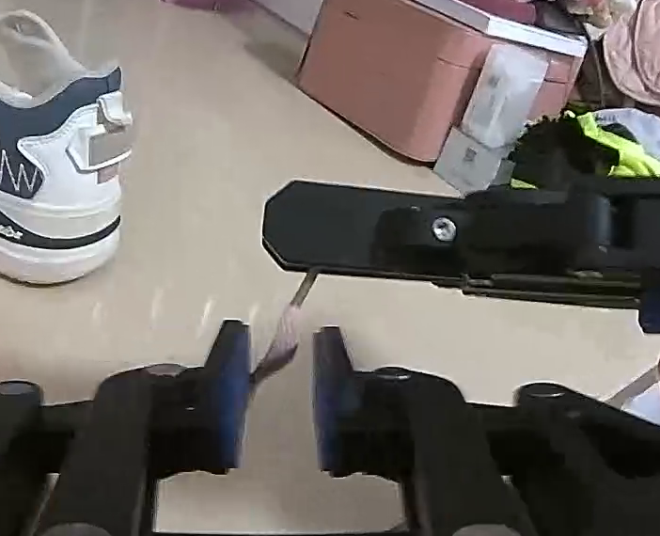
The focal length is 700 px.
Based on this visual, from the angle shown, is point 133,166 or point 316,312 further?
point 133,166

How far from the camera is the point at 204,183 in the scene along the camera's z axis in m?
0.449

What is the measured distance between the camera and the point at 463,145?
0.591m

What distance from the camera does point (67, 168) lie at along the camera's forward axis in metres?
0.289

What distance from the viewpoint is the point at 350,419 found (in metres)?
0.100

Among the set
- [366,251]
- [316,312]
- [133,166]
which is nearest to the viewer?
[366,251]

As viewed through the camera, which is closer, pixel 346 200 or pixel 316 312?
pixel 346 200

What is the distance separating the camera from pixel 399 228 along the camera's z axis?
0.498 ft

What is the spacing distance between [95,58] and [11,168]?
1.050 ft

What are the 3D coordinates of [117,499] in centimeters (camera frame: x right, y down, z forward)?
(-2.2, 2.5, 6.8)

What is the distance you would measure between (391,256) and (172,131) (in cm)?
38.1

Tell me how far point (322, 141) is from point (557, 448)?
1.724 feet

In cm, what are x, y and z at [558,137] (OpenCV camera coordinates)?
(19.7, -10.7, 56.9)

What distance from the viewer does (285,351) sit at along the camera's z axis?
34.1 centimetres

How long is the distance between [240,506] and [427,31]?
446mm

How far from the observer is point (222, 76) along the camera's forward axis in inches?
25.03

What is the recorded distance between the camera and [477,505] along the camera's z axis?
0.069 meters

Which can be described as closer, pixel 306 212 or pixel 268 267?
pixel 306 212

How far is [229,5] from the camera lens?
32.23 inches

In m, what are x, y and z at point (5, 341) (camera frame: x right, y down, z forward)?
(-0.135, 0.034, 0.271)

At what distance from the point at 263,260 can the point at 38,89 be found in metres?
0.162

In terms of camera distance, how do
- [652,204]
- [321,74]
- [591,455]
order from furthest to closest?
[321,74]
[652,204]
[591,455]

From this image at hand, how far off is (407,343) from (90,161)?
0.195 metres
